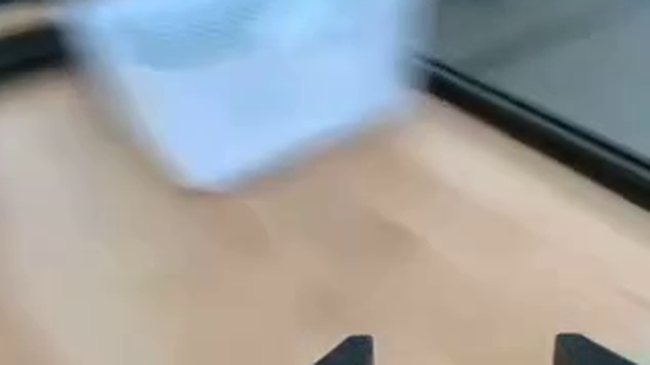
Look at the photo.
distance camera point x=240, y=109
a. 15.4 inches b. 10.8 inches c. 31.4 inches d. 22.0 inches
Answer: a. 15.4 inches
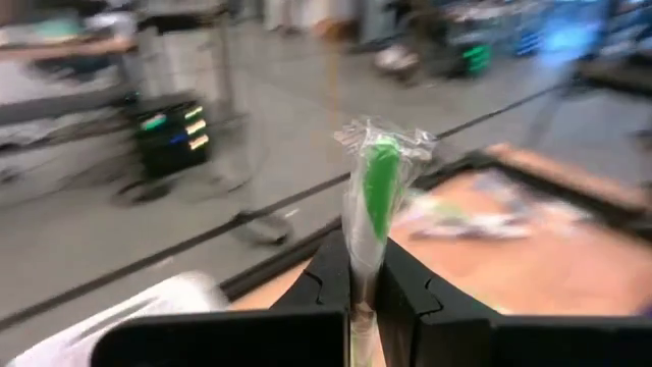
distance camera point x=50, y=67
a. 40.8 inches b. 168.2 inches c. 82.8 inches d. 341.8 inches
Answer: c. 82.8 inches
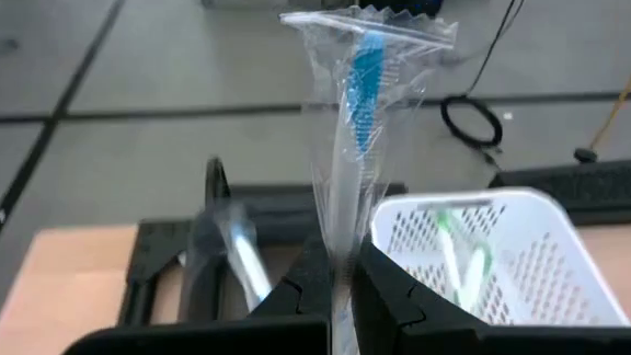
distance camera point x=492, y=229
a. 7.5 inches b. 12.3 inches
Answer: b. 12.3 inches
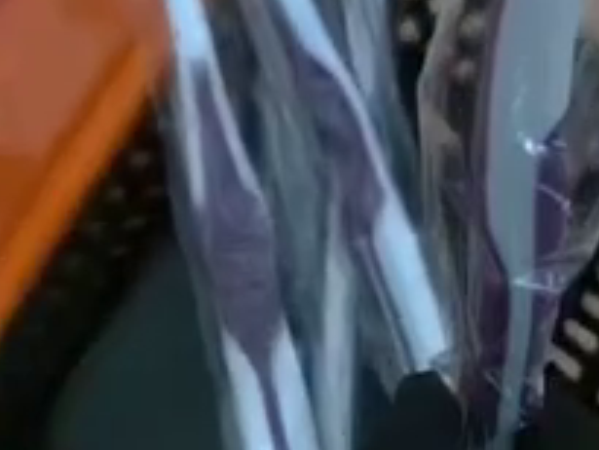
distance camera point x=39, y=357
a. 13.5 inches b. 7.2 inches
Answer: b. 7.2 inches
